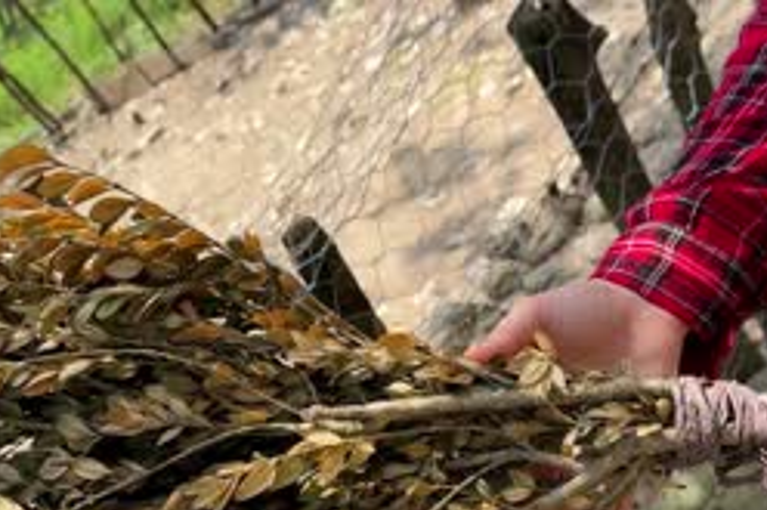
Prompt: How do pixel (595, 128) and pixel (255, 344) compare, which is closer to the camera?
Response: pixel (255, 344)

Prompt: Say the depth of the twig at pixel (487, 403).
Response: 975 millimetres

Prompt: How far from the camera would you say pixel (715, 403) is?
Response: 983 millimetres

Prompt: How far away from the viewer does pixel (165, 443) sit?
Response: 947 millimetres

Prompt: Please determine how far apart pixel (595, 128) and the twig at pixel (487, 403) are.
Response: 876 millimetres

